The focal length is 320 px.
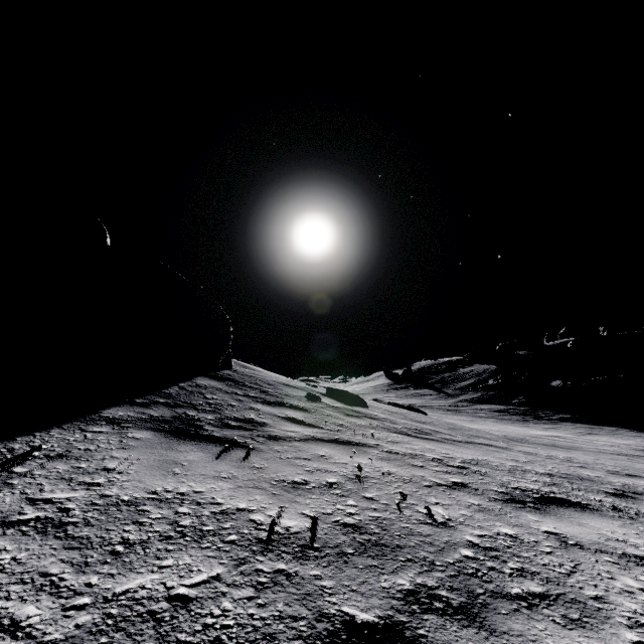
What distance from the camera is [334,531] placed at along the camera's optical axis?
180cm

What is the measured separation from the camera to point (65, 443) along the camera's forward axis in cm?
271

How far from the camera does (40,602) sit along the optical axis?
1073 mm

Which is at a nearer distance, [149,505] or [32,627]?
[32,627]

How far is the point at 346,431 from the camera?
5.25 m

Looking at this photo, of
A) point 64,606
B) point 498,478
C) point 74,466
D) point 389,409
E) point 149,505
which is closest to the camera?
point 64,606

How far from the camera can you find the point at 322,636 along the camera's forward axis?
1.08 m

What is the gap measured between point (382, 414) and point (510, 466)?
4.17 m

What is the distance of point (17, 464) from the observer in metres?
2.16

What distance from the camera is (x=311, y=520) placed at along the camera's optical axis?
1.90m

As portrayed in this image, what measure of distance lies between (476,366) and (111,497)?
188 feet

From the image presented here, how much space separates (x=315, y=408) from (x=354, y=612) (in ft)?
18.0

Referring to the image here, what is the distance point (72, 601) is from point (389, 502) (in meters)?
1.85

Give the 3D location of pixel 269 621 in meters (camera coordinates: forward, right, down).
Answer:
(1.11, -0.18, 1.04)

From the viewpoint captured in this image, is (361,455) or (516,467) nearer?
(361,455)

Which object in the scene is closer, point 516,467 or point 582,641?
point 582,641

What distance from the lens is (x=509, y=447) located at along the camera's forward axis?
6941 mm

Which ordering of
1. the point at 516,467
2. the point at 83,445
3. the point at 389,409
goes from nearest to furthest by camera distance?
1. the point at 83,445
2. the point at 516,467
3. the point at 389,409

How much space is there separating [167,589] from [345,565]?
2.50 ft

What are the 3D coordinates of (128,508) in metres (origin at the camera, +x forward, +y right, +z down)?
(1.76, -1.06, 1.02)

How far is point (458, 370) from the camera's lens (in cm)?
5394

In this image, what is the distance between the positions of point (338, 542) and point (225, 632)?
77 centimetres

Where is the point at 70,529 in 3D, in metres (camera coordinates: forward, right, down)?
(1.50, -1.17, 0.97)
